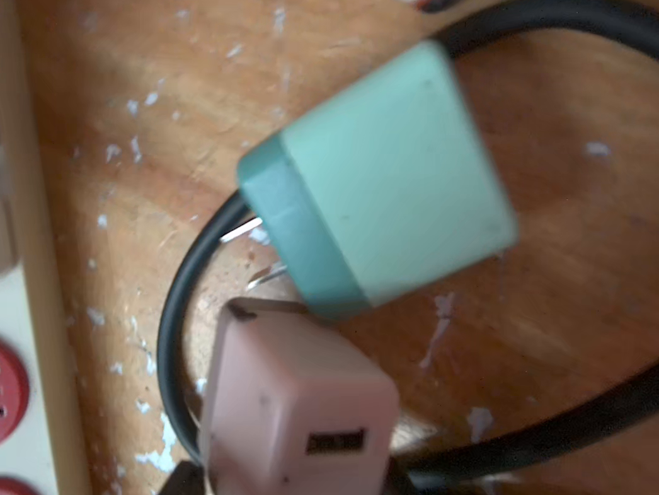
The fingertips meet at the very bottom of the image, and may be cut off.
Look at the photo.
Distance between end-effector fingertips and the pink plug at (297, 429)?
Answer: About 2.9 centimeters straight-line.
